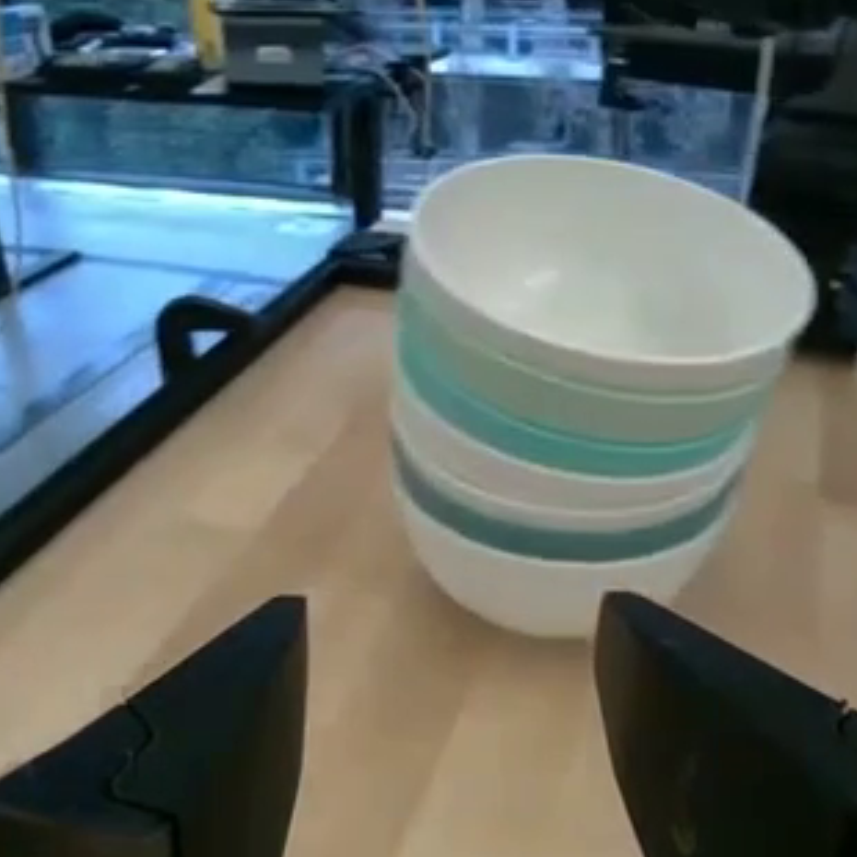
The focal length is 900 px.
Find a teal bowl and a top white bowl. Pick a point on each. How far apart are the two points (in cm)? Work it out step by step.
Teal bowl: at (595, 410), depth ~ 30.5 cm
Top white bowl: at (590, 266), depth ~ 38.2 cm
Difference in the image plane ~ 7.0 cm
Depth difference = 38.2 - 30.5 = 7.7 cm
Total distance = sqrt(difference in the image plane**2 + depth difference**2) = sqrt(7.0**2 + 7.7**2) = 10.4 cm
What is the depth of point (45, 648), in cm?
41.0
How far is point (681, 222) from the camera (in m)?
0.359
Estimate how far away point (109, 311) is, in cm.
303.0
